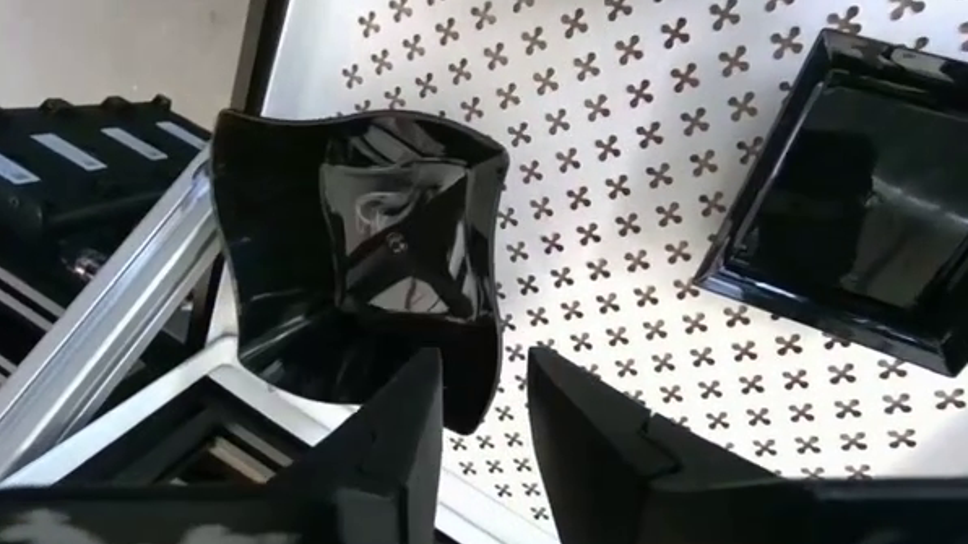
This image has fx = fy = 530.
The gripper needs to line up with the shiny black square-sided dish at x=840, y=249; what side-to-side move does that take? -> right: 0.086 m
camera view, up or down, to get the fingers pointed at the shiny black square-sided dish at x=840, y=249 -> up
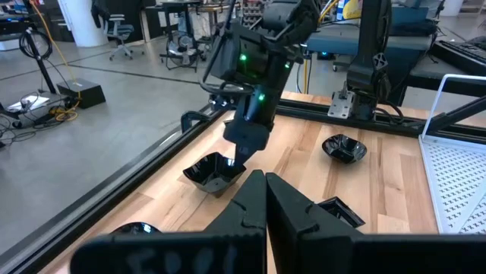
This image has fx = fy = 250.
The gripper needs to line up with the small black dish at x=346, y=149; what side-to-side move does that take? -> right: 0.197 m
